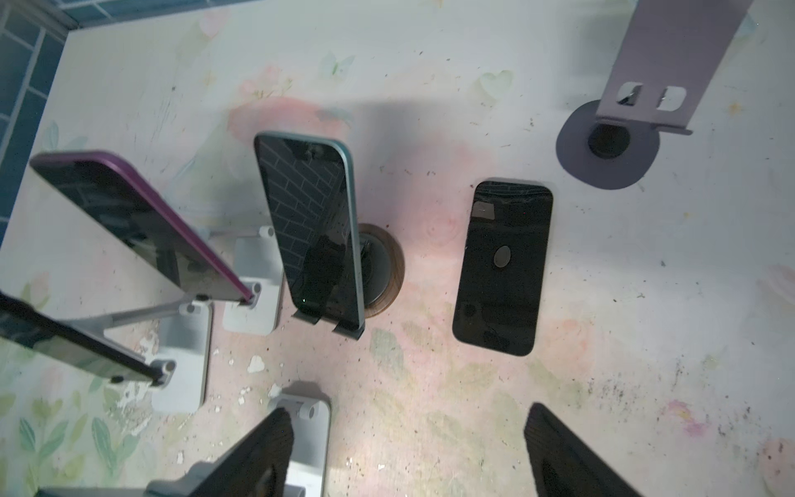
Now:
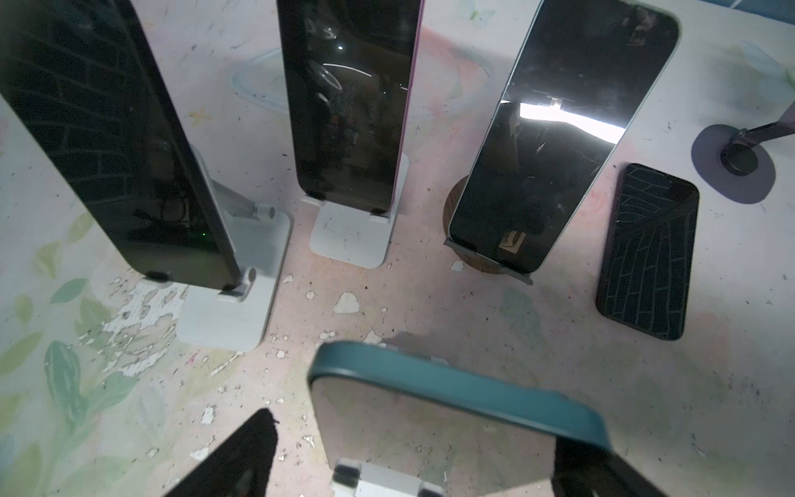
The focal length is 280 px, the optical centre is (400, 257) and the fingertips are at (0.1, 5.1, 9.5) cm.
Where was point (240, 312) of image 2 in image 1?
[184, 382]
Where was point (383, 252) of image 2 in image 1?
[273, 320]
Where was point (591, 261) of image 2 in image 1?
[448, 290]
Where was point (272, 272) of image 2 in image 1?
[200, 350]
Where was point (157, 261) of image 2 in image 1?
[113, 370]
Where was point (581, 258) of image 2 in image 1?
[440, 289]
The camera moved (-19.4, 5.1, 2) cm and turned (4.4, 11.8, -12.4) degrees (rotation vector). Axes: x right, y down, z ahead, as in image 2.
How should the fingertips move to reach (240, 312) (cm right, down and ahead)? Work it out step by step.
Same point in image 1: (184, 382)
Lens distortion: small
Corrected for the turn = (184, 382) rotated by (-4.4, -11.8, 12.4) degrees = (28, 371)
Shift in x = 28 - 240 = -212 px
Pixels from centre = 28 - 400 = -372 px
Depth = (focal length * move right - pixels from centre * move ahead) / shift = (280 * (-19.4) - (-372) * 2) / (-212) = (-5432 - (-744)) / (-212) = -4688 / (-212) = 22.1 cm
Right of the camera ≈ -12.7 cm
Down from the camera ≈ 4.0 cm
Offset = (right, down, depth) - fingertips = (-12.7, 4.0, 22.1) - (0.1, 5.1, 9.5) = (-12.8, -1.1, 12.6) cm
Between the fingers? no
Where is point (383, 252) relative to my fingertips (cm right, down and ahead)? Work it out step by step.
Same point in image 1: (273, 320)
Lens distortion: small
Corrected for the turn = (273, 320) rotated by (-4.4, -11.8, 12.4) degrees = (177, 313)
Shift in x = 177 - 383 = -206 px
Pixels from centre = 177 - 400 = -223 px
Depth = (focal length * move right - pixels from centre * move ahead) / shift = (280 * (-19.4) - (-223) * 2) / (-206) = (-5432 - (-446)) / (-206) = -4986 / (-206) = 24.2 cm
Right of the camera = (x - centre x) * depth / focal length = (383 - 400) * 24.2 / 280 = -1.5 cm
Down from the camera = (y - centre y) * depth / focal length = (252 - 257) * 24.2 / 280 = -0.4 cm
Offset = (right, down, depth) - fingertips = (-1.5, -0.4, 24.2) - (0.1, 5.1, 9.5) = (-1.6, -5.5, 14.7) cm
Between the fingers? no
